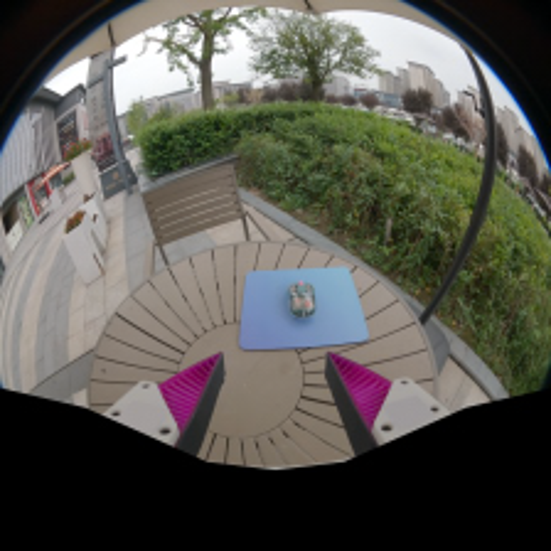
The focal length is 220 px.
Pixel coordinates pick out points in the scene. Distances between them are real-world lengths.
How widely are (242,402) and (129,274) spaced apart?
6.447 ft

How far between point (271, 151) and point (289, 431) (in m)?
2.437

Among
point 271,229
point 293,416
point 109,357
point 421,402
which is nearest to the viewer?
point 421,402

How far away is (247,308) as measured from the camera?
47.1cm

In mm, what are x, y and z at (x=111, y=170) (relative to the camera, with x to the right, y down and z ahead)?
(-3753, -2374, 3349)

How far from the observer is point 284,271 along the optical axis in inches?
21.45

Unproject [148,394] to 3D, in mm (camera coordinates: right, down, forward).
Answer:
(-66, 63, 84)

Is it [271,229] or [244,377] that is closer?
[244,377]

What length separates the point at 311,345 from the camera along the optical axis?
40.0 cm

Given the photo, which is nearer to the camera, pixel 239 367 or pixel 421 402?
pixel 421 402

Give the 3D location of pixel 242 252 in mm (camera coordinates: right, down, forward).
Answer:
(-97, -65, 615)

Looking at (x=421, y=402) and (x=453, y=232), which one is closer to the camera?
(x=421, y=402)

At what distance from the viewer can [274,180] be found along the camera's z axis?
89.11 inches

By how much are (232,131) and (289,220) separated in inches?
79.08

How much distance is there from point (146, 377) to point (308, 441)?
0.346m

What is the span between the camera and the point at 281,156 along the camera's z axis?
206.8 cm

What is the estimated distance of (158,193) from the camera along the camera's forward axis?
88.2 centimetres

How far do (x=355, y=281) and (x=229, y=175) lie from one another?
81.1 centimetres

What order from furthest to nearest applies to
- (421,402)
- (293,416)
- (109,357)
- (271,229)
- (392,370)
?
(271,229)
(109,357)
(392,370)
(293,416)
(421,402)

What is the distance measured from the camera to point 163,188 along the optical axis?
0.884 meters

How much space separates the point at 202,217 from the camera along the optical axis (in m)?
0.999

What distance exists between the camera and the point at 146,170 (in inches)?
104.01

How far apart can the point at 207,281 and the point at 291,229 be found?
1525 mm
